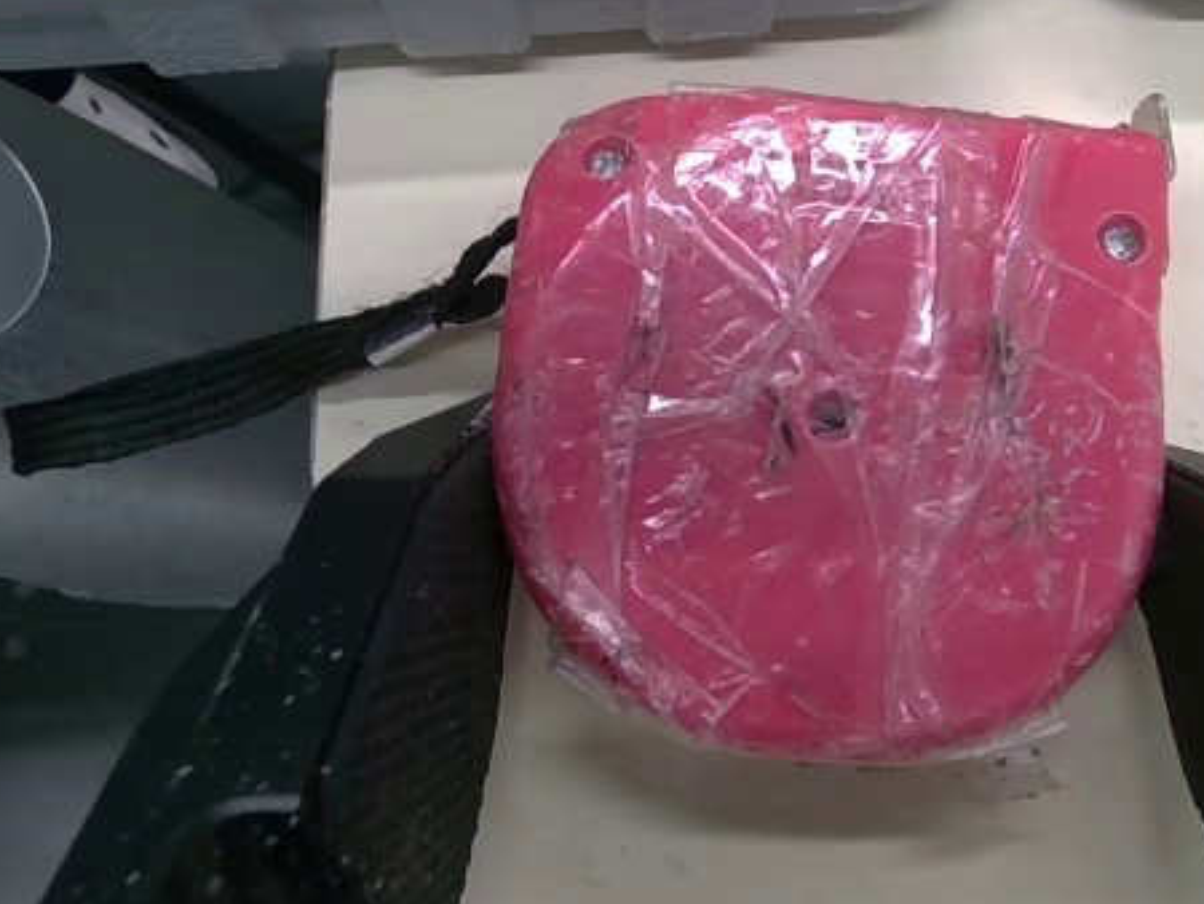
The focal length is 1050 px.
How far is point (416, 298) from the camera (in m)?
0.10
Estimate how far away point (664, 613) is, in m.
0.08
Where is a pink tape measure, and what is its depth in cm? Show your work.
Location: (830, 458)
Edge pixels: (497, 394), (1162, 464)
Apparent size = sqrt((1162 - 497)^2 + (464 - 394)^2) = 669 px
True size: about 5.5 cm
Distance = focal length * true size / apparent size = 1050 * 5.5 / 669 = 8.6 cm
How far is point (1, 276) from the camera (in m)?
0.18
